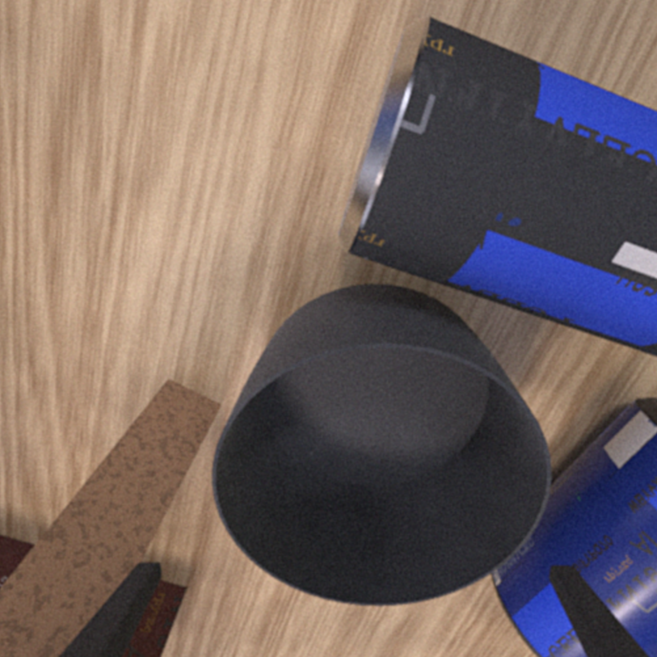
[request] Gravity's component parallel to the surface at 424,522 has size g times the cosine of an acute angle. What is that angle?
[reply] 2 deg.
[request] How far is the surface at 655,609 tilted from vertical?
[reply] 69 deg.
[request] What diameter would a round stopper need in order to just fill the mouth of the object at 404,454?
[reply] 0.109 m.
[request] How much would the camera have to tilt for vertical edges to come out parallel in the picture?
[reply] 67 deg.
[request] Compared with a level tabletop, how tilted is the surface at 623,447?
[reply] 86 deg.
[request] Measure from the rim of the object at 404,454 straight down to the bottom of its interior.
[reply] 0.061 m.
